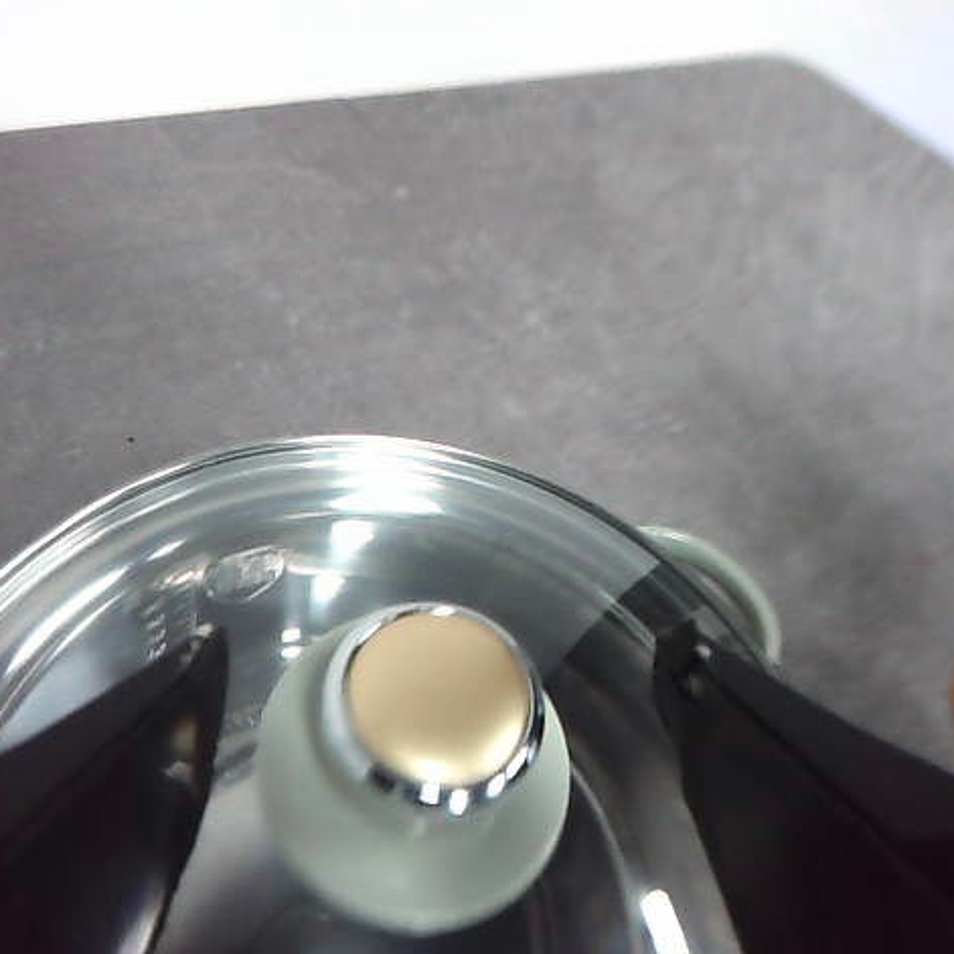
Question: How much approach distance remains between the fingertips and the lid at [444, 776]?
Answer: Estimated 1.2 in.

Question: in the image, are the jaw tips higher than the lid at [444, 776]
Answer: Yep.

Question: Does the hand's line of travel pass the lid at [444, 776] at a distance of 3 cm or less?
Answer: nope

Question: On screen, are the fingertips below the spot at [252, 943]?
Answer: Nope.

